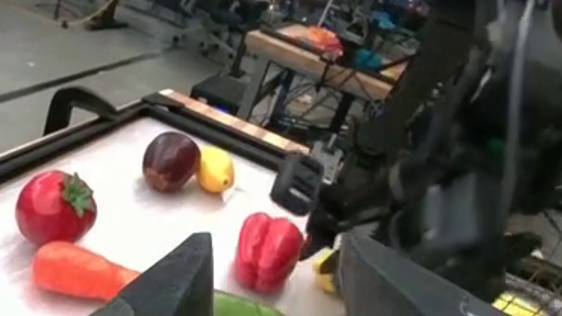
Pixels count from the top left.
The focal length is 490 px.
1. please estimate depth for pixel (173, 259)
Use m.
Roughly 0.088 m.
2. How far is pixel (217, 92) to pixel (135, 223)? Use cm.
They're about 180.7 cm apart.
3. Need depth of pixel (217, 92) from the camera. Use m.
Around 2.281 m.
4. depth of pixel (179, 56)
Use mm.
4326 mm.
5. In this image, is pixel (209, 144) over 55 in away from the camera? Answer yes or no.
no
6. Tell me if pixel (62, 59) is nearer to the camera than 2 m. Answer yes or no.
no
